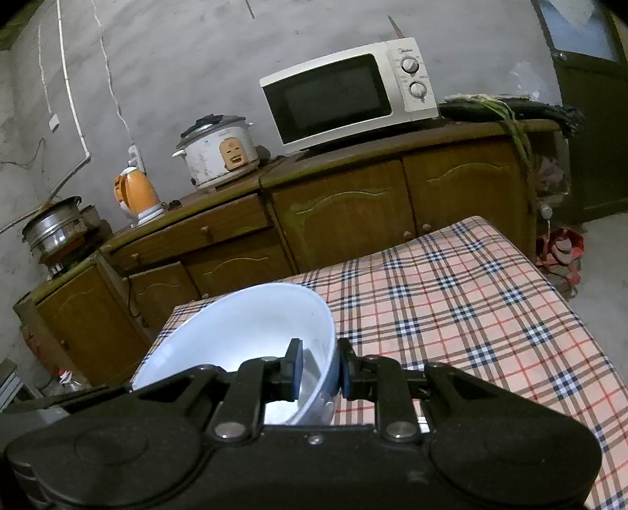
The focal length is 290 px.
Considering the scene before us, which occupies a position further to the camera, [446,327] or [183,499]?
[446,327]

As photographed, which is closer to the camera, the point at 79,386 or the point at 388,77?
the point at 388,77

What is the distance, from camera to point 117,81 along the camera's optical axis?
3.426 feet

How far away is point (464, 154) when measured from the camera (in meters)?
0.663

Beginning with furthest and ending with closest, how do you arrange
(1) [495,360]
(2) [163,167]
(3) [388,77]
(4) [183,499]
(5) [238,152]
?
(2) [163,167], (5) [238,152], (3) [388,77], (1) [495,360], (4) [183,499]

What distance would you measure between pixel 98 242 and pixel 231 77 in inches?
44.69

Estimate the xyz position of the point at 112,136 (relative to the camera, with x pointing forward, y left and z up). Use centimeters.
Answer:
(121.3, 113.3, 77.4)

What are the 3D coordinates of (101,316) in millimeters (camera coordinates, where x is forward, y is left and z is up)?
(1025, 939, -181)

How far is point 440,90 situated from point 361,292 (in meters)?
0.983

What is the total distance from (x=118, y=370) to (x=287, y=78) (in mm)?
1392

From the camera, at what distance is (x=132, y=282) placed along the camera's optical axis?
105.0 centimetres

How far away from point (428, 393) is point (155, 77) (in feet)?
5.328

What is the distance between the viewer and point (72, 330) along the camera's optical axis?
953mm

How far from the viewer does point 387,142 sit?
0.708 m

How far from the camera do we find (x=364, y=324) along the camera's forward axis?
526 millimetres

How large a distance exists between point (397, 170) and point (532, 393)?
2.034ft

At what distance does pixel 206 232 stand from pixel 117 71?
122.3 centimetres

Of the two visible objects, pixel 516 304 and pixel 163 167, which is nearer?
pixel 516 304

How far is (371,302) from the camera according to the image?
1.866 ft

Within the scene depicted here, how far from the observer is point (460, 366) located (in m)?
0.372

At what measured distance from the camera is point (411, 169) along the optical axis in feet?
2.342

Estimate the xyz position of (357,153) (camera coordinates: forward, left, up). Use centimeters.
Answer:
(71.2, -11.0, 31.6)

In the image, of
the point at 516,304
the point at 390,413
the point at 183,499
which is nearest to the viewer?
the point at 183,499
